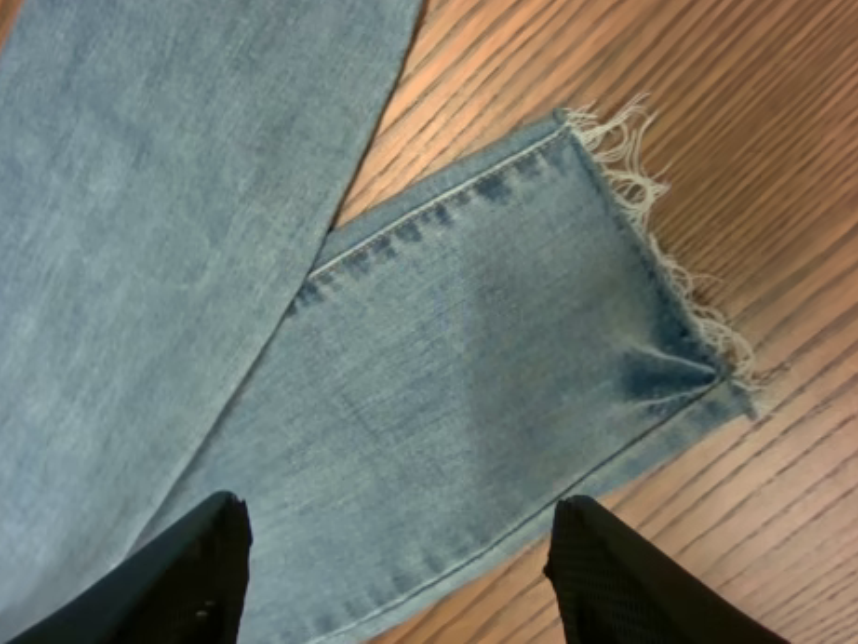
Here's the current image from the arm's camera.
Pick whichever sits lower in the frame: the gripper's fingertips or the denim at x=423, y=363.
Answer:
the gripper's fingertips
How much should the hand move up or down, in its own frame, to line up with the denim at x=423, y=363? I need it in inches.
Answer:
down 1.9
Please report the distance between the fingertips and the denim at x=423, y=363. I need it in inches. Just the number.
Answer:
5.7
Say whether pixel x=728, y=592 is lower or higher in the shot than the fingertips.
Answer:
lower
